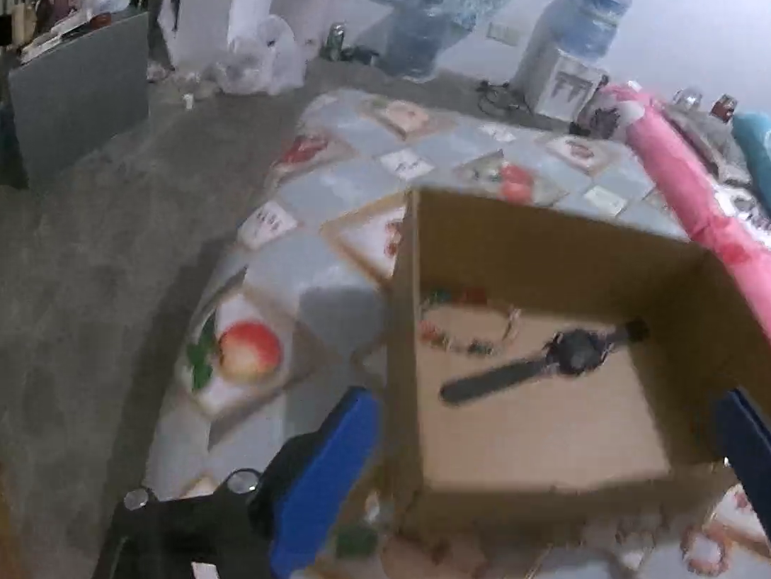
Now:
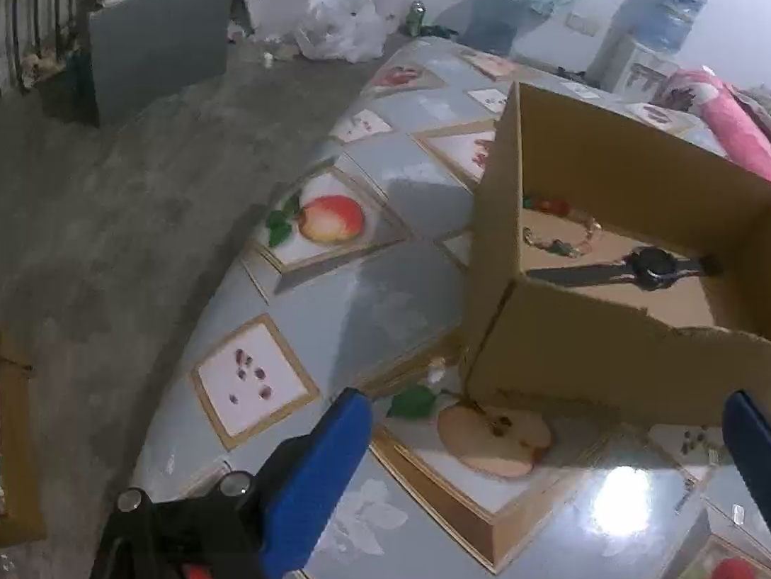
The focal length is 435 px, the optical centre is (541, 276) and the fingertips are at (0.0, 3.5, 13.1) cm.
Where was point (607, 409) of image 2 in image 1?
[536, 522]
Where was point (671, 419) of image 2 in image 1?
[602, 517]
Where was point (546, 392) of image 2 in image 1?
[475, 527]
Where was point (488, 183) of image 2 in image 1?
[396, 290]
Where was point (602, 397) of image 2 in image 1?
[529, 522]
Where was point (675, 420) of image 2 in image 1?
[606, 517]
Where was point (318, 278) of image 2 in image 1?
[246, 424]
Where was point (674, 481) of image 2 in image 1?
[610, 572]
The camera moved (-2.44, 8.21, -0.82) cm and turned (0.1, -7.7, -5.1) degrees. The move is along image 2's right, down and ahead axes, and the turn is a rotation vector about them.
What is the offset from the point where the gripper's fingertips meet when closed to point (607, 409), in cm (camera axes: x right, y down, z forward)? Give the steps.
Same point in image 1: (536, 522)
Lens distortion: too large to triangulate
Depth by eye ~ 26.3 cm
Right of the camera ~ 4.1 cm
Down from the camera ~ 8.4 cm
From the fingertips = (right, down, depth) - fingertips = (4.1, 8.4, 26.3) - (0.0, 3.5, 13.1) = (4.1, 4.9, 13.2) cm
Would the fingertips close on that exact spot? no
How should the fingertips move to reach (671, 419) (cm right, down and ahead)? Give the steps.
Same point in image 1: (602, 517)
Lens distortion: too large to triangulate
Depth by eye ~ 28.6 cm
Right of the camera ~ 9.1 cm
Down from the camera ~ 10.1 cm
From the fingertips = (right, down, depth) - fingertips = (9.1, 10.1, 28.6) - (0.0, 3.5, 13.1) = (9.1, 6.6, 15.5) cm
Would the fingertips close on that exact spot? no
